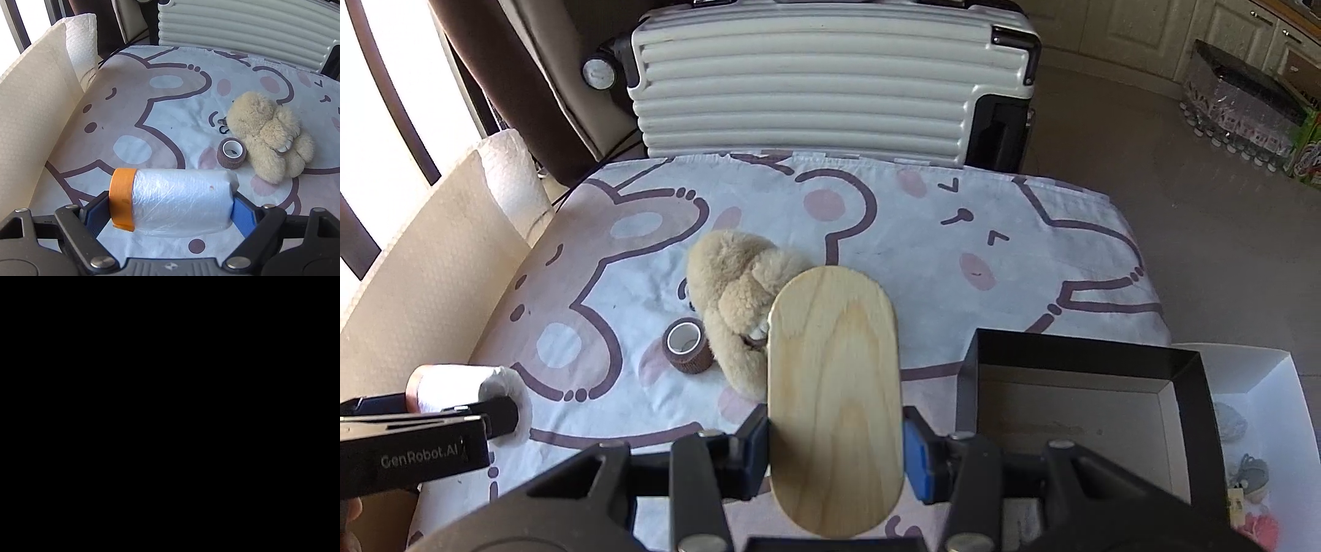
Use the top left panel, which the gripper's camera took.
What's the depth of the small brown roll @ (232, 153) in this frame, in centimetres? 33.4
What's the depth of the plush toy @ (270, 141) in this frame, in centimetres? 29.5
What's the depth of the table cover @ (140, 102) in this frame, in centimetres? 41.7
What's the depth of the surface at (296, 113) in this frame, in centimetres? 40.0
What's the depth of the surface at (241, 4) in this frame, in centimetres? 39.9
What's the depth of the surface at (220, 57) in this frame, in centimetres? 47.9
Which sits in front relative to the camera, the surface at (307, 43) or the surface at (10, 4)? surface at (10, 4)
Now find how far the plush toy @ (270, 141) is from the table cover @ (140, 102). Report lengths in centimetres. 23.6
